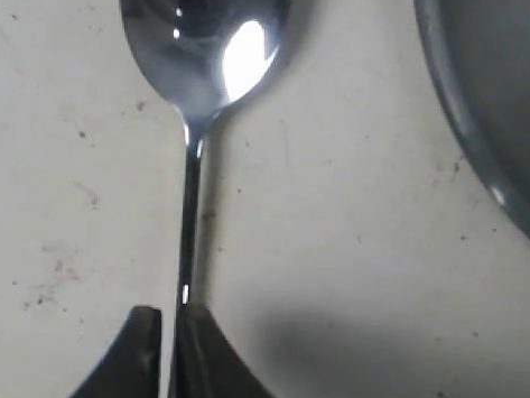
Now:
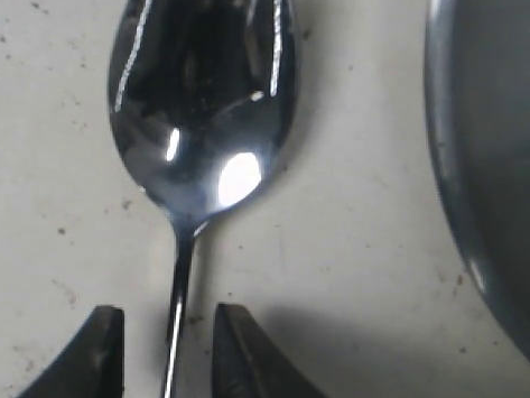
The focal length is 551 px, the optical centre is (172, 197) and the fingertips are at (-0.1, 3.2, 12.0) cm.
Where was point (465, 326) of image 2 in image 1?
[464, 214]
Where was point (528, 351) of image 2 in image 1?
[528, 232]
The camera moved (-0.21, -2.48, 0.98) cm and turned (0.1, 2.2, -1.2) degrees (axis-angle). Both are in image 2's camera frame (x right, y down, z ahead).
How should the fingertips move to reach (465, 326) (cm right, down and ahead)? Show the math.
Match in image 1: (464, 214)
Lens distortion: small
With the camera's turn undone = (464, 214) rotated by (-0.1, -2.2, 1.2) degrees = (437, 220)
Disparity in y = 220 - 326 = -106 px
Pixels from centre = 220 - 197 = 23 px
Depth = (focal length * move down - pixels from centre * move ahead) / disparity = (551 * (-2.48) - 23 * 0.98) / (-106) = (-1366.48 - 22.54) / (-106) = -1389.02 / (-106) = 13.1 cm
Right of the camera = (x - centre x) * depth / focal length = (465 - 172) * 13.1 / 551 = 7.0 cm
Down from the camera = (y - centre y) * depth / focal length = (326 - 197) * 13.1 / 551 = 3.1 cm
Offset = (right, down, depth) - fingertips = (7.0, 3.1, 13.1) - (-0.1, 3.2, 12.0) = (7.1, -0.1, 1.1) cm
If I closed now, would that point be between the fingertips? no
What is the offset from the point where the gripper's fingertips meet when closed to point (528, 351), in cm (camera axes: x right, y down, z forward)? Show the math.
Match in image 1: (528, 232)
Lens distortion: small
With the camera's turn undone = (528, 232) rotated by (-0.1, -2.2, 1.2) degrees = (498, 239)
Disparity in y = 239 - 351 = -112 px
Pixels from centre = 239 - 197 = 42 px
Depth = (focal length * move down - pixels from centre * move ahead) / disparity = (551 * (-2.48) - 42 * 0.98) / (-112) = (-1366.48 - 41.16) / (-112) = -1407.64 / (-112) = 12.6 cm
Right of the camera = (x - centre x) * depth / focal length = (528 - 172) * 12.6 / 551 = 8.1 cm
Down from the camera = (y - centre y) * depth / focal length = (351 - 197) * 12.6 / 551 = 3.5 cm
Offset = (right, down, depth) - fingertips = (8.1, 3.5, 12.6) - (-0.1, 3.2, 12.0) = (8.2, 0.3, 0.6) cm
If I closed now, would that point be between the fingertips? no
